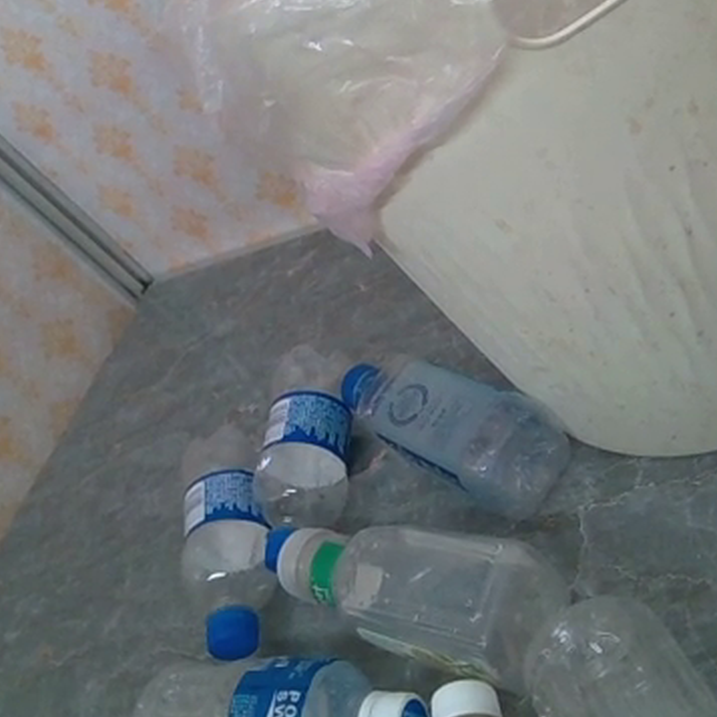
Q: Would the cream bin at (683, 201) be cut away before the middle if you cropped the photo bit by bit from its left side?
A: No
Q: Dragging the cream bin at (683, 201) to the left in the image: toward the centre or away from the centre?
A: Toward the centre
